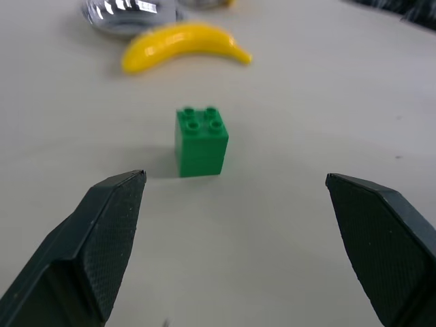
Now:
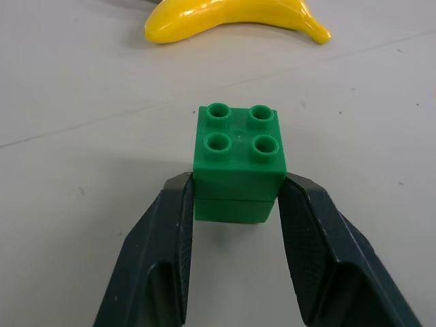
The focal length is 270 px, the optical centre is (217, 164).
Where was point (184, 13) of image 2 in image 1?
[147, 50]
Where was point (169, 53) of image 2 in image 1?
[141, 78]
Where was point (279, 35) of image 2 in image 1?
[216, 60]
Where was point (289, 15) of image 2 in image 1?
[221, 46]
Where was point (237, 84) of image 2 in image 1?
[192, 95]
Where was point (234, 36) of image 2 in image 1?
[185, 63]
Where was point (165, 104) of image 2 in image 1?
[147, 111]
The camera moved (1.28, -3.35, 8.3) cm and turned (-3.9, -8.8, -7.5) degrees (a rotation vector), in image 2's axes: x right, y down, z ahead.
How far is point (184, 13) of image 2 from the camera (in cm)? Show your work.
Match in image 1: (147, 50)
Lens distortion: small
Corrected for the turn = (147, 50) rotated by (3.9, 8.8, 7.5) degrees = (205, 25)
Disparity in x = 205 - 184 = 21 px
Pixels from centre = 205 - 217 = -12 px
Depth = (focal length × move right - pixels from centre × move ahead) / disparity = (270 × 1.28 - (-12) × 8.3) / 21 = (345.6 - (-99.6)) / 21 = 445.2 / 21 = 21.2 cm
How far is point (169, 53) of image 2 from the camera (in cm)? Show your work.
Match in image 1: (141, 78)
Lens distortion: small
Corrected for the turn = (141, 78) rotated by (3.9, 8.8, 7.5) degrees = (196, 53)
Disparity in x = 196 - 169 = 27 px
Pixels from centre = 196 - 217 = -21 px
Depth = (focal length × move right - pixels from centre × move ahead) / disparity = (270 × 1.28 - (-21) × 8.3) / 27 = (345.6 - (-174.3)) / 27 = 519.9 / 27 = 19.3 cm
